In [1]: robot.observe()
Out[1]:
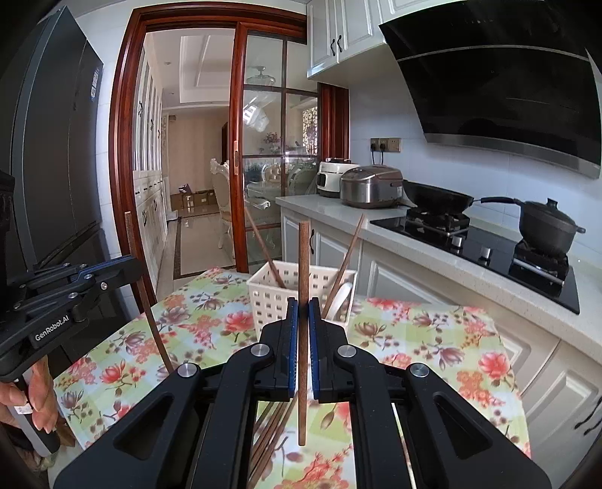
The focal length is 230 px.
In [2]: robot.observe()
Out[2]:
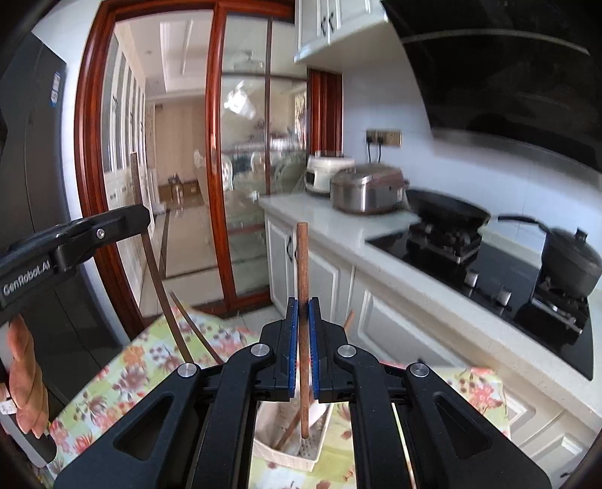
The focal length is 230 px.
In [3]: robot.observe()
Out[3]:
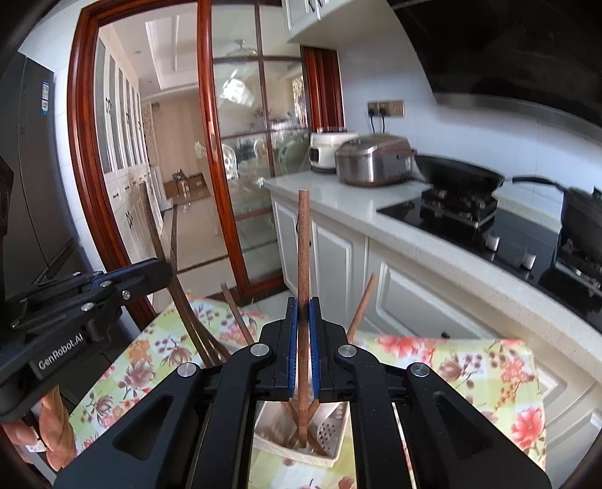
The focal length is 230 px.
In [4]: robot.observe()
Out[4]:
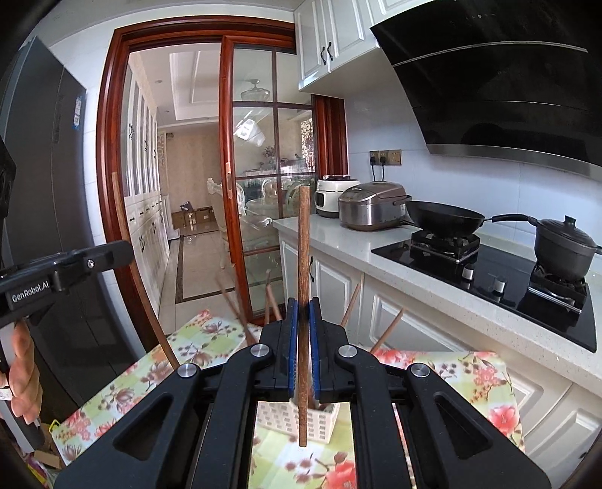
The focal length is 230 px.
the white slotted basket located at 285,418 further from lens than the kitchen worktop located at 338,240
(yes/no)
No
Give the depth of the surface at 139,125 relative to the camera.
Roughly 1.65 m from the viewpoint.
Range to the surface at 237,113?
1.27 m from the camera.
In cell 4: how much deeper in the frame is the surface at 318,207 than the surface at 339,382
Roughly 1.35 m.
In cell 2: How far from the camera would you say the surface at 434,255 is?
It's roughly 0.62 m from the lens.
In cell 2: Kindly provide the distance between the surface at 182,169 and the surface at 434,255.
About 5.77 m.
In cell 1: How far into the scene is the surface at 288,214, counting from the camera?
About 1.38 m.
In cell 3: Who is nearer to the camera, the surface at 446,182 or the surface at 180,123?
Closer: the surface at 446,182
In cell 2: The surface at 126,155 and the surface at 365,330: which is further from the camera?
The surface at 126,155.
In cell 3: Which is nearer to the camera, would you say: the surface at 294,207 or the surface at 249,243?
The closer one is the surface at 294,207.
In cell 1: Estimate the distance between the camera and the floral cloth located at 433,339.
Its depth is about 0.39 m.
